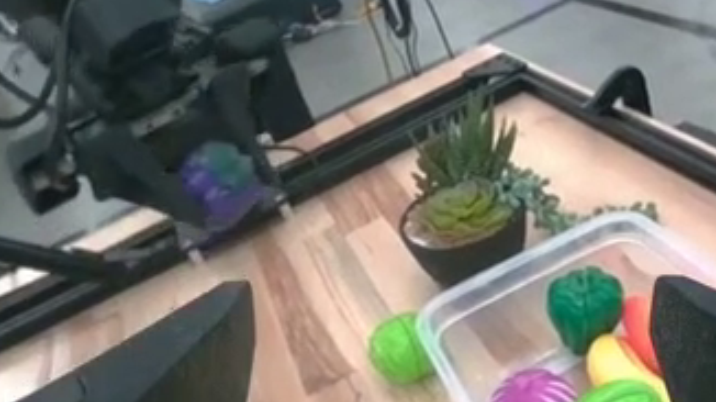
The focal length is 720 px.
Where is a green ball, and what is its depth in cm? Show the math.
Pixel: (400, 361)
Opposite edges: (388, 321), (408, 384)
Span in pixels = √((408 - 388)² + (384 - 321)²) = 66 px
Real span ≈ 4.5 cm
Distance = focal length × real span / span in pixels = 720 × 4.5 / 66 = 49.1 cm
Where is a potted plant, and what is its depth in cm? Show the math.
Pixel: (479, 192)
Opposite edges: (406, 242), (515, 165)
Span in pixels = √((515 - 406)² + (242 - 165)²) = 133 px
Real span ≈ 10.8 cm
Distance = focal length × real span / span in pixels = 720 × 10.8 / 133 = 58.5 cm
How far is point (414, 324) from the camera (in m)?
0.506
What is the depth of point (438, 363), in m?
0.423
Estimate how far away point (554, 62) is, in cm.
290.8
